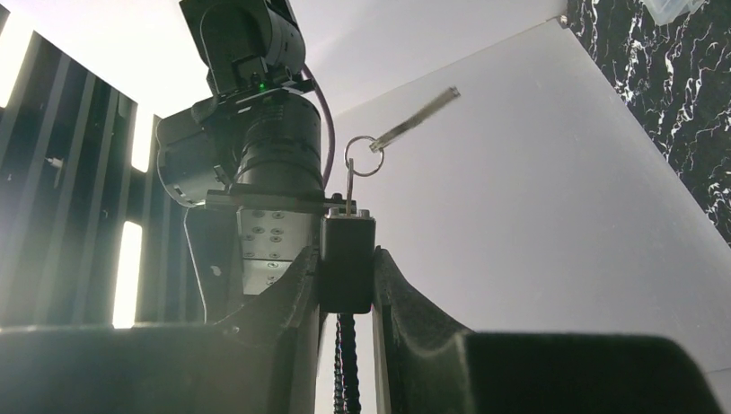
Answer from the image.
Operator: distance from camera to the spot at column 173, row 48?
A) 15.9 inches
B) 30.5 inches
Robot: B) 30.5 inches
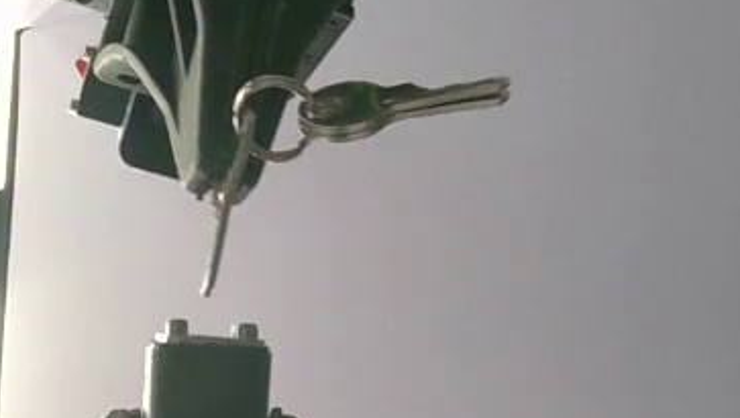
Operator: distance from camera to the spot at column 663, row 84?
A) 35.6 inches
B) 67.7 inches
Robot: A) 35.6 inches
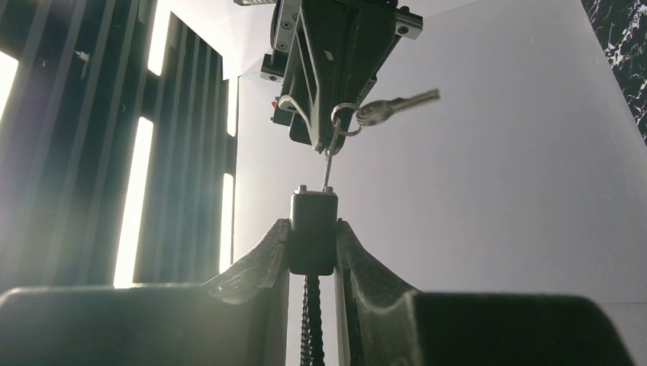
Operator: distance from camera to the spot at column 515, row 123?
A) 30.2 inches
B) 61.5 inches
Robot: A) 30.2 inches
